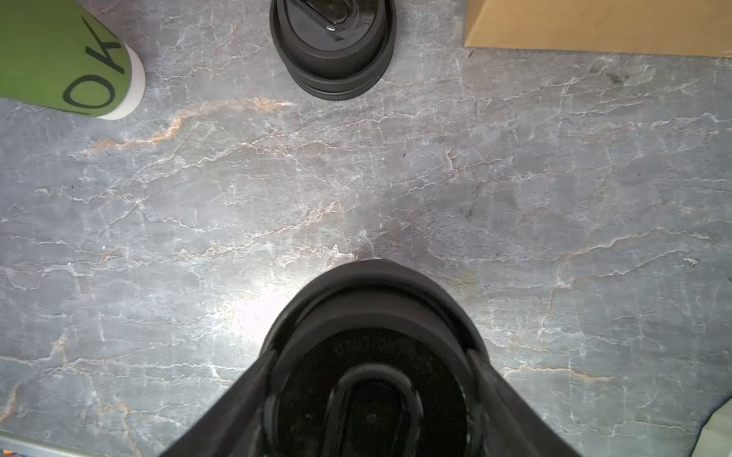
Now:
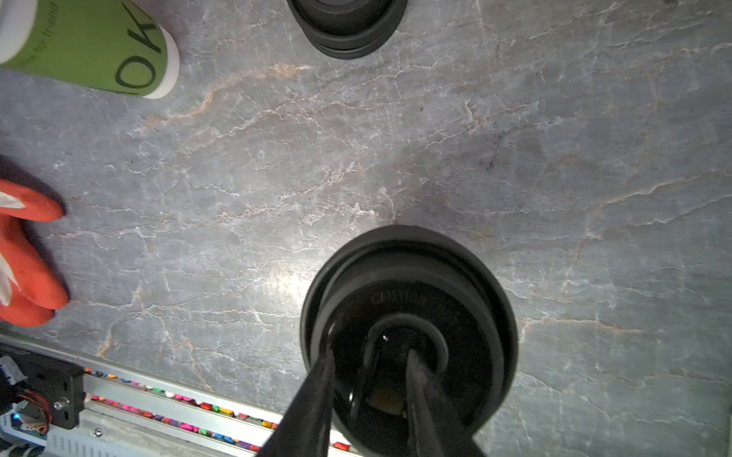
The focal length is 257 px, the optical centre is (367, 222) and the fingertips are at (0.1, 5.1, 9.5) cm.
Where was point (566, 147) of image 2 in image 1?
[537, 200]
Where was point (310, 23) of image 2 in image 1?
[295, 62]
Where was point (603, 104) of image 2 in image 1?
[568, 164]
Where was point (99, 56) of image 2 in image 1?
[47, 72]
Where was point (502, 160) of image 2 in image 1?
[480, 209]
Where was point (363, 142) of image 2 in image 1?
[345, 183]
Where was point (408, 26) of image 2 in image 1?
[393, 76]
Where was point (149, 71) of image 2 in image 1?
[107, 91]
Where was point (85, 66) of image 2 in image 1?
[25, 80]
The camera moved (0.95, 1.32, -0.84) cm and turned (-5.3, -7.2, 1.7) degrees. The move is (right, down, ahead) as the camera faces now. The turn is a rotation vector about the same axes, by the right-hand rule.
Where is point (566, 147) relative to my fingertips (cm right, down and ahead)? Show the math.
In image 1: (537, 200)
Lens distortion: small
Corrected for the turn = (537, 200) rotated by (5.3, 7.2, -1.7) degrees = (590, 166)
Parallax in x = 590 - 566 = 24 px
Pixels from centre = 590 - 367 = 223 px
Depth = (focal length * move right - pixels from centre * move ahead) / parallax = (257 * 0.95 - 223 * (-0.84)) / 24 = (244.15 - (-187.32)) / 24 = 431.47 / 24 = 18.0 cm
Right of the camera: about 13.9 cm
Down from the camera: about -4.9 cm
Offset = (right, down, depth) - fingertips = (13.9, -4.9, 18.0) - (0.1, 5.1, 9.5) = (13.8, -10.0, 8.5) cm
Between the fingers? no
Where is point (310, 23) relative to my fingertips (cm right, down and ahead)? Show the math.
In image 1: (295, 62)
Lens distortion: small, but non-square pixels can throw off triangulation
Depth: about 18.2 cm
Right of the camera: about -4.0 cm
Down from the camera: about -13.2 cm
Offset = (right, down, depth) - fingertips = (-4.0, -13.2, 18.2) - (0.1, 5.1, 9.5) = (-4.1, -18.3, 8.7) cm
Between the fingers? no
